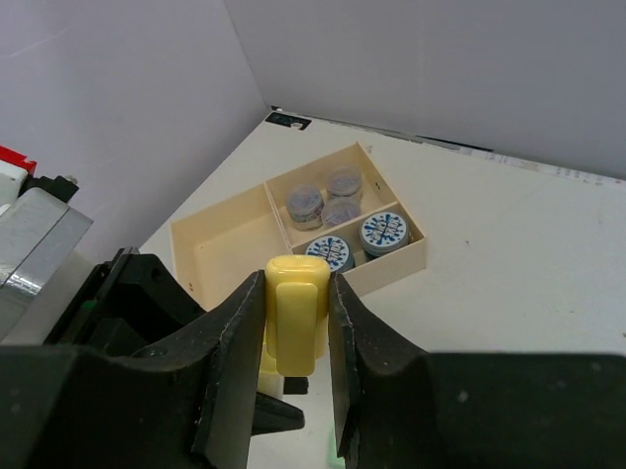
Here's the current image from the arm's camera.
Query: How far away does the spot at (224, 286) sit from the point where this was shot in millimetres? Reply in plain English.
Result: That's 604 mm.
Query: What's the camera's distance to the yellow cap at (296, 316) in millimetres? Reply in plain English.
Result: About 138 mm from the camera.
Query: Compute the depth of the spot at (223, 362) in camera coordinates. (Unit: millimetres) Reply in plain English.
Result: Looks like 74 mm.
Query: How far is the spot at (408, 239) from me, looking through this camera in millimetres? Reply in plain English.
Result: About 518 mm from the camera.
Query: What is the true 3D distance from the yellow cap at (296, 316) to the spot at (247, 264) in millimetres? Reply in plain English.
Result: Close to 491 mm.
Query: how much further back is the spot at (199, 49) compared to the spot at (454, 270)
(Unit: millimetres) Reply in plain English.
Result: It's 194 mm farther away.
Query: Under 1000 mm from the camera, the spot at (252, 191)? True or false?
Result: true
